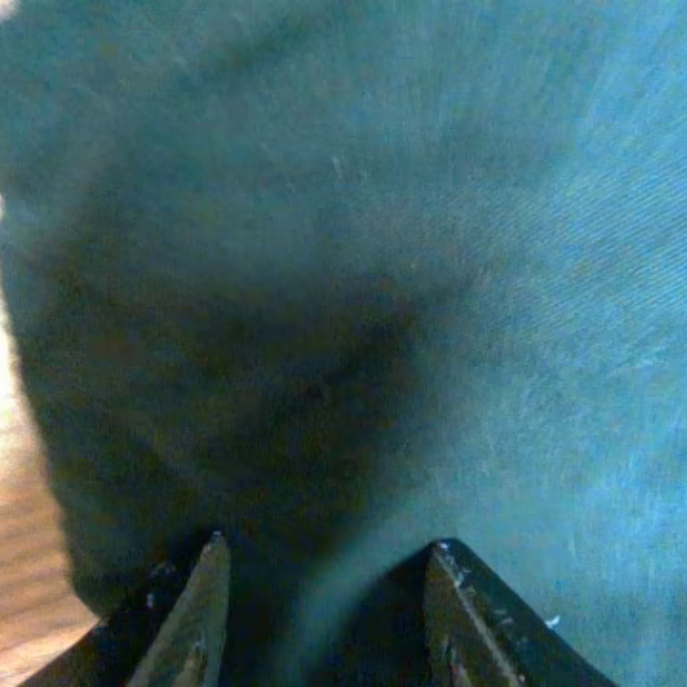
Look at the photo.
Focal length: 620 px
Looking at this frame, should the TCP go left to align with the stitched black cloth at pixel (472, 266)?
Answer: no
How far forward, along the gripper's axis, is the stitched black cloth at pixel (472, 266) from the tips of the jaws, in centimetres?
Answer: 3.2 centimetres
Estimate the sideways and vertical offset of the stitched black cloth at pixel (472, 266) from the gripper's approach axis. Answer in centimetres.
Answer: 2.5 centimetres to the right, 3.7 centimetres up
